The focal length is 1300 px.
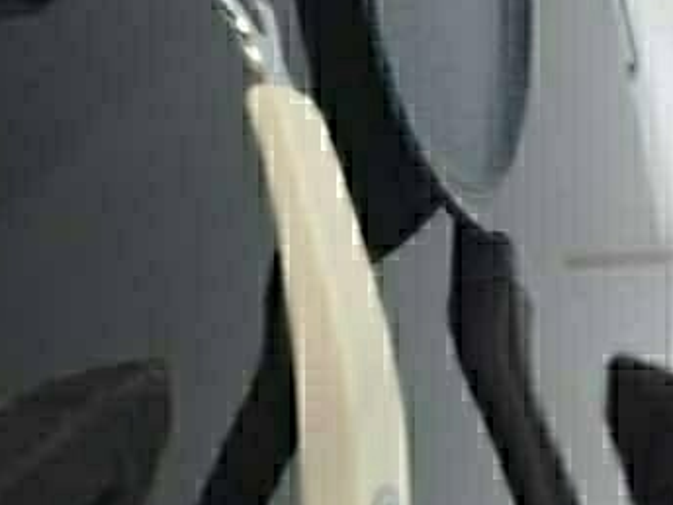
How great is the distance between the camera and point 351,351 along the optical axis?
23.1 centimetres

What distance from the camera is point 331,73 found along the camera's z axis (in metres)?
0.359

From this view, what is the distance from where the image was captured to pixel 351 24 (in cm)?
37.9

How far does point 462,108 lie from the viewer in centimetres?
47.8

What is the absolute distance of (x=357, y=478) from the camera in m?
0.224

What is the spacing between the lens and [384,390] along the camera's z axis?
239mm

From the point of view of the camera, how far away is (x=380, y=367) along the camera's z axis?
0.240 metres
